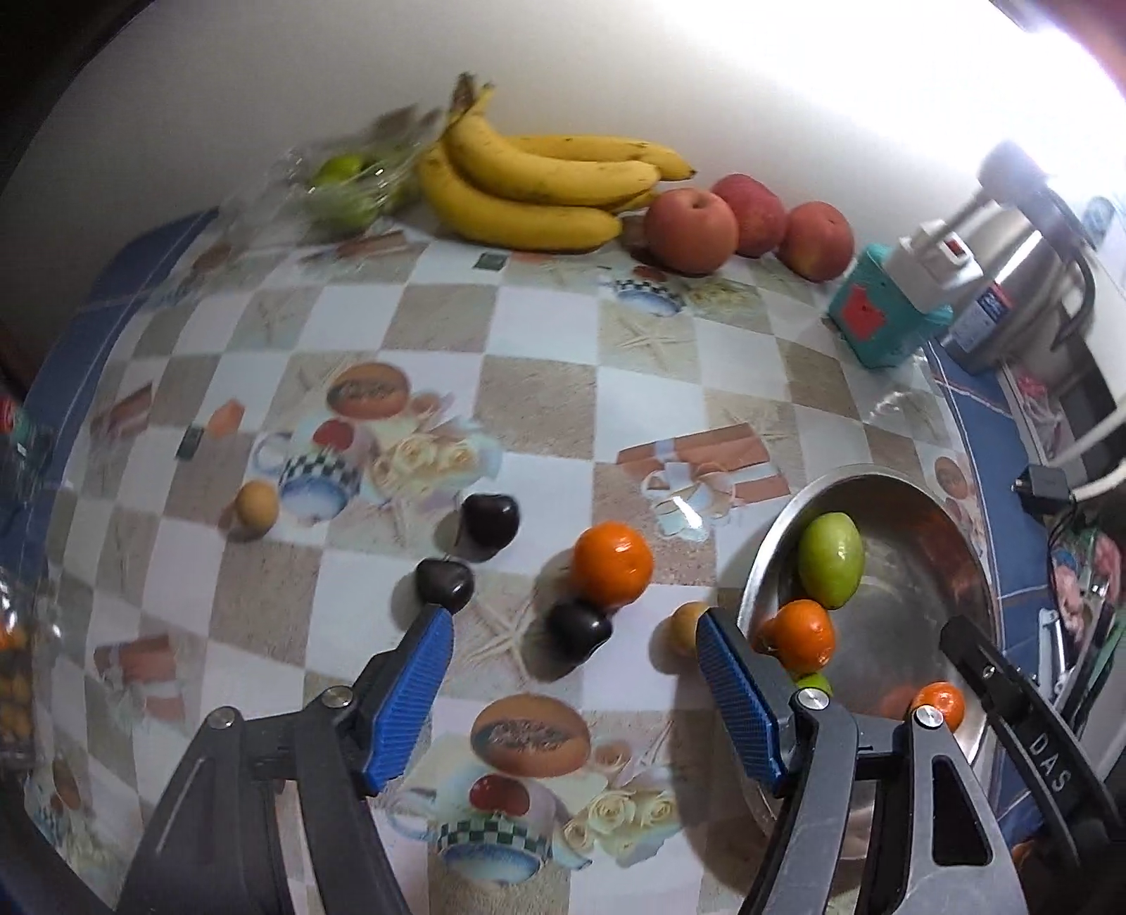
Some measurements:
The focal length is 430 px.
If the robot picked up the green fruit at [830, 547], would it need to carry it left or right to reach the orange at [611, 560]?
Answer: left
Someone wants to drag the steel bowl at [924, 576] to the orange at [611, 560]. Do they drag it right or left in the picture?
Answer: left
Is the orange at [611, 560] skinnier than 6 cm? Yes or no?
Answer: yes
